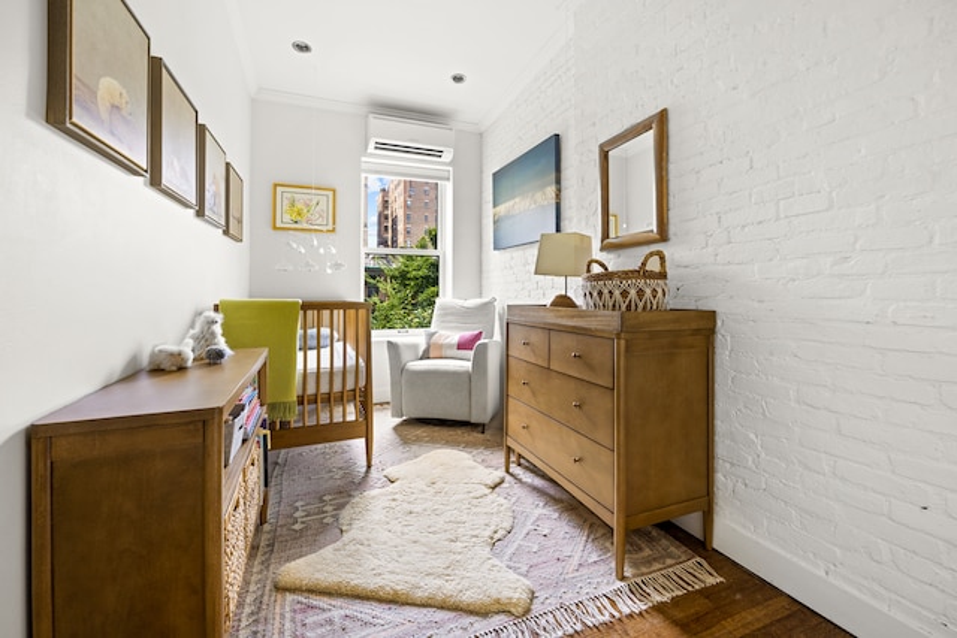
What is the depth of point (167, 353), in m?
1.39
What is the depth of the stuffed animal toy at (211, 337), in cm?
165.7
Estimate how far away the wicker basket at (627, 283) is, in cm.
169.1
